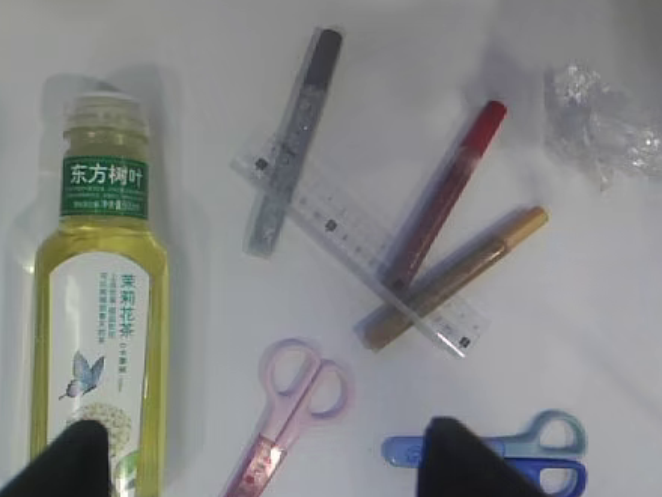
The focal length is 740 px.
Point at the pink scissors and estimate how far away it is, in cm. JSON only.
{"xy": [289, 413], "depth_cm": 40.3}
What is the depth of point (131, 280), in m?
0.329
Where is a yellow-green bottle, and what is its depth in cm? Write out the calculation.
Location: (103, 265)
Edge pixels: (37, 314), (167, 317)
Span in pixels = √((167 - 37)² + (317 - 314)²) = 130 px
Actual span ≈ 5.9 cm
Distance from the camera = focal length × actual span / span in pixels = 740 × 5.9 / 130 = 33.6 cm
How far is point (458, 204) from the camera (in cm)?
42.7
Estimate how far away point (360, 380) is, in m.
0.413
